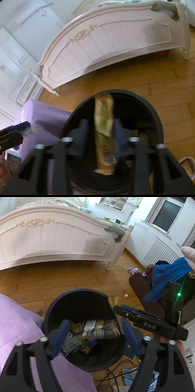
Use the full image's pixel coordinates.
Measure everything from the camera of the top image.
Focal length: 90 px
<question>Checking: how far is the surface at <96, 36> from my camera right now? Round it. Tell me briefly.</question>
<answer>About 67 centimeters.</answer>
<question>Checking: how far is the surface at <86, 107> from my camera right now? Round it. Tell me briefly.</question>
<answer>About 30 centimeters.</answer>
<question>Checking: how far is the blurred wrapper at <103, 120> from my camera right now? Round it. Tell me briefly.</question>
<answer>About 12 centimeters.</answer>
<question>Checking: how far is the surface at <100, 47> from my camera right now? Round it. Tell me briefly.</question>
<answer>About 76 centimeters.</answer>
<question>Checking: how far is the surface at <141, 72> from my camera right now? Round it. Tell me briefly.</question>
<answer>About 81 centimeters.</answer>
<question>Checking: how far is the surface at <76, 40> from my camera right now? Round it. Tell me briefly.</question>
<answer>About 71 centimeters.</answer>
<question>How far is the surface at <115, 111> from me, looking through this camera? Round it. Tell me briefly.</question>
<answer>Approximately 33 centimeters.</answer>
<question>Could you estimate how far the surface at <20, 74> is from the camera? Round it. Tell me briefly.</question>
<answer>Estimated at 174 centimeters.</answer>
